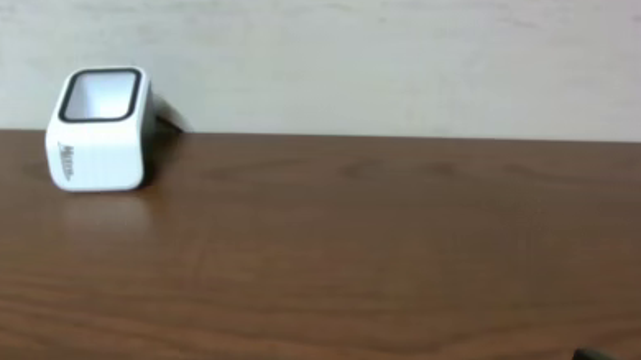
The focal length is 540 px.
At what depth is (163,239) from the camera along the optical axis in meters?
0.422

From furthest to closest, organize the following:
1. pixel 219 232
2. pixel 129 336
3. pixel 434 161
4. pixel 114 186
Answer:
pixel 434 161 > pixel 114 186 > pixel 219 232 > pixel 129 336

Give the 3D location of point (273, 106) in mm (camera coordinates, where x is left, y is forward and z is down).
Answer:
(53, 593, -81)

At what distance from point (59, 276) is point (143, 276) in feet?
0.207

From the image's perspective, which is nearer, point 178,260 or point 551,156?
point 178,260

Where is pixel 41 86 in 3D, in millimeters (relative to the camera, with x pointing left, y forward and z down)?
(316, 588, -106)

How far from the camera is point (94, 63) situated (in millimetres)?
574

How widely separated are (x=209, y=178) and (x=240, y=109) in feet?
0.375

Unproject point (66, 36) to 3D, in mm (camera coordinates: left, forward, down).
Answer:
(272, 560, -153)

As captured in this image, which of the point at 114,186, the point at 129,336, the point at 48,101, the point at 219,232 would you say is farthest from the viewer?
the point at 48,101

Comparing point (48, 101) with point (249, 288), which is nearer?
point (249, 288)

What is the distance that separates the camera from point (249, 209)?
463 mm

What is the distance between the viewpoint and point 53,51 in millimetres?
569

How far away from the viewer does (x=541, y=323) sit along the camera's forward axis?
0.345 metres

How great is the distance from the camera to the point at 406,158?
1.829 feet

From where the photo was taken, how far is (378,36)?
0.553m

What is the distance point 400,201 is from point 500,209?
0.085 metres

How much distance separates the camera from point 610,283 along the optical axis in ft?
1.258

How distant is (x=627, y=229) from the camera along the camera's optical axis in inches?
17.61

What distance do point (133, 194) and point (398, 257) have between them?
249 mm

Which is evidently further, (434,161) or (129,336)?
(434,161)

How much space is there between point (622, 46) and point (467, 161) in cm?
18.6

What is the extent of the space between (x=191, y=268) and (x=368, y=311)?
0.135m
